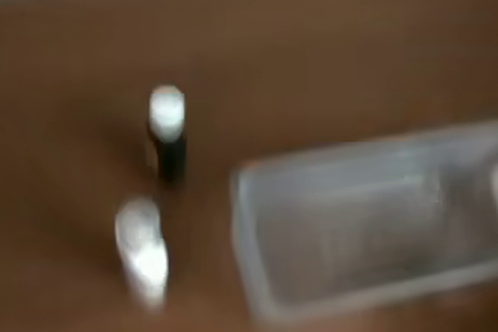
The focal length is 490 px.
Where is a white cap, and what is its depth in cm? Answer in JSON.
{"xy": [166, 97], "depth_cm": 41.5}
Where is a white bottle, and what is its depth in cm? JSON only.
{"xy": [142, 249], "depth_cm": 37.5}
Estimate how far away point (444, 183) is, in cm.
54.8
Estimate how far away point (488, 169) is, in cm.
55.7
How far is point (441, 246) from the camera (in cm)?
52.2
